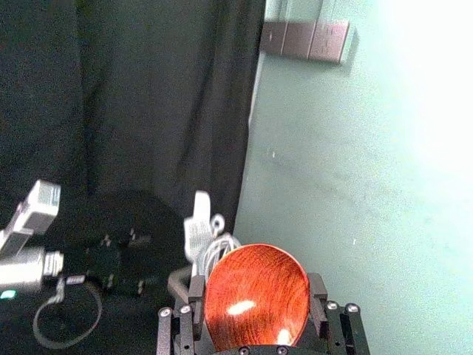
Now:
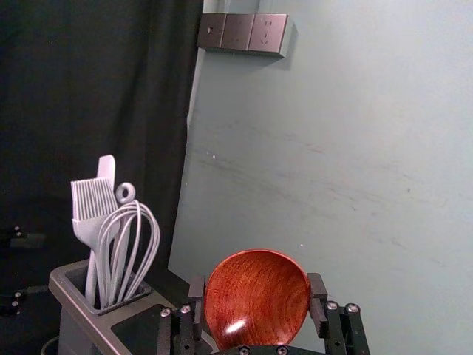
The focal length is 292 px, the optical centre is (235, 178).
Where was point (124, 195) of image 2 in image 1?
[215, 225]
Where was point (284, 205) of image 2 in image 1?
[338, 204]
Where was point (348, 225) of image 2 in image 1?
[400, 228]
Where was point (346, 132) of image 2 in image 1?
[404, 140]
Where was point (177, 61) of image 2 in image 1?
[240, 66]
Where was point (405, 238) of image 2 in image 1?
[458, 245]
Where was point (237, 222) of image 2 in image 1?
[294, 215]
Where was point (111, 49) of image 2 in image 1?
[184, 62]
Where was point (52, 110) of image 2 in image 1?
[137, 119]
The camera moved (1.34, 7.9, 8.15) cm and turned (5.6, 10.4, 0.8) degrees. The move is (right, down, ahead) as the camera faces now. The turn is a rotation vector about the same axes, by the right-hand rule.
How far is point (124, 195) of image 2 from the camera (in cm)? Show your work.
Same point in image 1: (215, 225)
Lens distortion: small
Corrected for the turn = (215, 225) rotated by (-5.6, -10.4, -0.8) degrees = (160, 257)
Parallax in y = 257 − 195 = 62 px
Pixels from centre = 257 − 178 = 79 px
Depth = (focal length × move down − pixels from centre × move ahead) / parallax = (292 × 7.9 − 79 × 8.15) / 62 = (2306.8 − 643.85) / 62 = 1662.95 / 62 = 26.8 cm
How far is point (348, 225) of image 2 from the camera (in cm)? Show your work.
Same point in image 1: (400, 228)
Lens distortion: small
Corrected for the turn = (400, 228) rotated by (-5.6, -10.4, -0.8) degrees = (339, 251)
Parallax in y = 251 − 225 = 26 px
Pixels from centre = 251 − 178 = 73 px
Depth = (focal length × move down − pixels from centre × move ahead) / parallax = (292 × 7.9 − 73 × 8.15) / 26 = (2306.8 − 594.95) / 26 = 1711.85 / 26 = 65.8 cm
